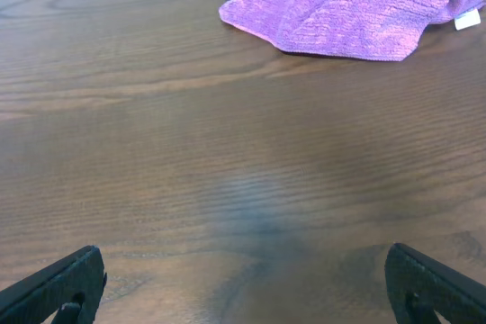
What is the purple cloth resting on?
The purple cloth is resting on the brown wooden surface.

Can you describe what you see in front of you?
I see a brown surface with a wood grain pattern, mostly bare, with a soft reflection near the middle. A purple cloth with a white tag lies at the top right, partly out of view. The dark fingers of my gripper show at the lower left and lower right edges.

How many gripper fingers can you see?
I can see two gripper fingers.

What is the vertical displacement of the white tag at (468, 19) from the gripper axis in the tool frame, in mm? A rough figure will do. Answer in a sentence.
Shift 80 mm up to line up.

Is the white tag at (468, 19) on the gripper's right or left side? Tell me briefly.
Confirmed: right.

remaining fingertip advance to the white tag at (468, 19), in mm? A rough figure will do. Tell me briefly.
265 mm in the pointing direction.

